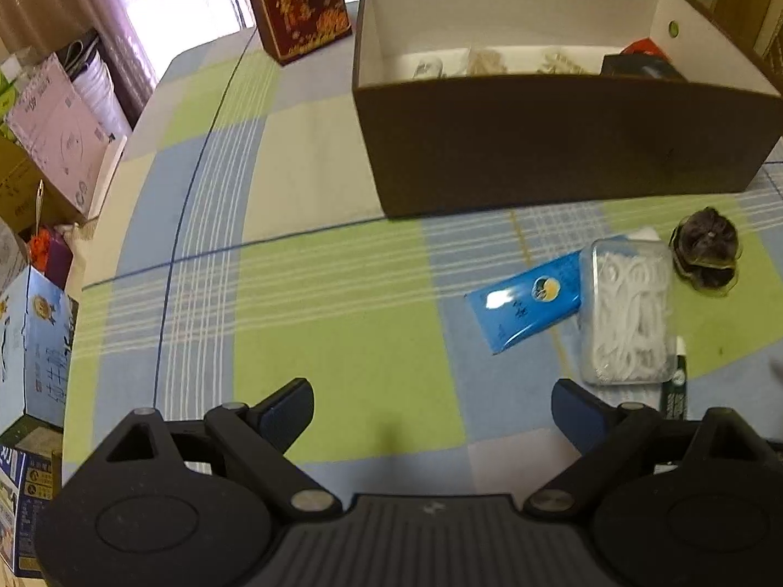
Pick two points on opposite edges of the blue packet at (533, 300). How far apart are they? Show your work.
Real size ≈ 4.1 cm
Endpoints: (522, 273), (546, 329)
Size in the image = √((546 - 522)² + (329 - 273)²) = 61 px
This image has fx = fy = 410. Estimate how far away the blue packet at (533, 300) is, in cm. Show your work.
Distance from the camera = focal length · real size / size in the image = 410 · 4.1 / 61 = 27.6 cm
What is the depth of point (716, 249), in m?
0.236
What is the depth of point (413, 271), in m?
0.287
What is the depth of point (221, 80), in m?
0.437
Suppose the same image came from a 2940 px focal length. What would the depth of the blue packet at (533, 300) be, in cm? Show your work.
Distance from the camera = focal length · real size / size in the image = 2940 · 4.1 / 61 = 197.6 cm
